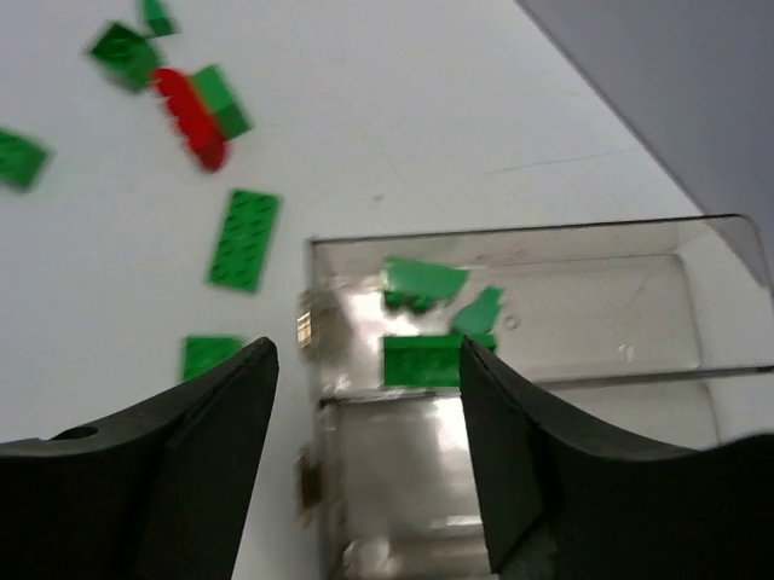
How far ahead of the fingertips is the small green brick at 122,51, measured along the gripper's pointing direction?

Around 23.9cm

The small green brick at 122,51 on the left side of the tool?

Yes

Please find the distance between the green lego at 248,222 and the gripper's fingertips.

Around 17.4cm

